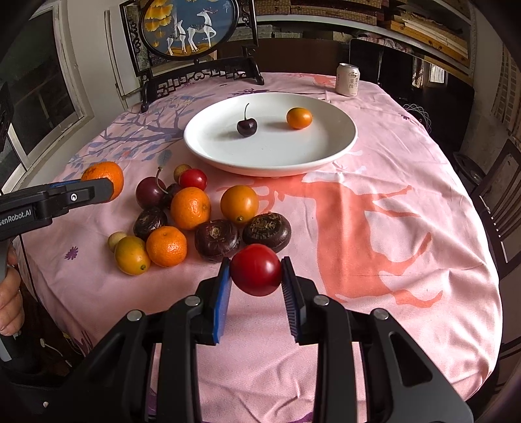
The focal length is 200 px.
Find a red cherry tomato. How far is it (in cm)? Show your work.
Pixel: (256, 269)
Edge pixels: (236, 286), (277, 256)
Size in the image = sqrt((277 - 236)^2 + (286 - 256)^2) = 51 px
True size ≈ 2.9 cm
Depth = focal length * true size / size in the image = 200 * 2.9 / 51 = 11.4 cm
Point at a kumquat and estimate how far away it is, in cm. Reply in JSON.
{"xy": [131, 254], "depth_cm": 14.7}
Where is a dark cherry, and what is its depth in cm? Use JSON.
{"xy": [246, 127], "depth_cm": 27.4}
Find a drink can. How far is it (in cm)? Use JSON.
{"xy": [348, 80], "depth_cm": 40.0}
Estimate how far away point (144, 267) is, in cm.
15.3
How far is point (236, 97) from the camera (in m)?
0.343
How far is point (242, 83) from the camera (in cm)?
52.9
